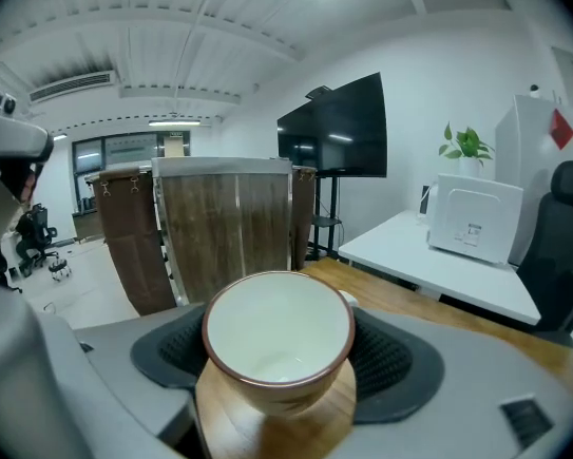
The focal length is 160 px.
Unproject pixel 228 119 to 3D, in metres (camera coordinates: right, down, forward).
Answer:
(-1.435, -2.751, 3.388)

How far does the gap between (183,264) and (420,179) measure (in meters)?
1.779

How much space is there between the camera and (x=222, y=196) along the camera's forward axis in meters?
0.725

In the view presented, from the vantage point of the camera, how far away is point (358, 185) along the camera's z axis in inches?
60.98

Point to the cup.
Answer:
(278, 335)

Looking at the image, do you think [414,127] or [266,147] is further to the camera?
[266,147]

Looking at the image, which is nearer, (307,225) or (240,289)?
(240,289)

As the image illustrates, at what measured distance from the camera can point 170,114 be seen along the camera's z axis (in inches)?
117.13

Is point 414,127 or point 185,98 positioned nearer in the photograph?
point 414,127

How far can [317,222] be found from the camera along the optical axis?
1.319m

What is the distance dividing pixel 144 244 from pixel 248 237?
0.526 meters

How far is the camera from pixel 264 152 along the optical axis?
2.619m

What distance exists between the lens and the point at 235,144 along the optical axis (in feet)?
10.889

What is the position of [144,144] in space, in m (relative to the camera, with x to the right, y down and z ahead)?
(-3.849, -2.331, 3.116)

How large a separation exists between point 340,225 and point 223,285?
56.21 inches

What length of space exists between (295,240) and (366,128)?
931 mm

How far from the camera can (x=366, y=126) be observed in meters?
0.884

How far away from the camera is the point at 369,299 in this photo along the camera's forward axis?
31.0 cm
